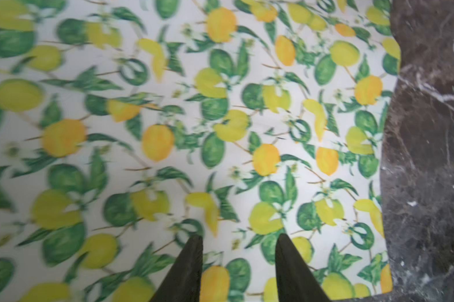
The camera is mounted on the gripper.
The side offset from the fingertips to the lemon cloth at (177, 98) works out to 4.3 centimetres left.
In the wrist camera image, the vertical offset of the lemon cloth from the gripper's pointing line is 4.7 centimetres up.
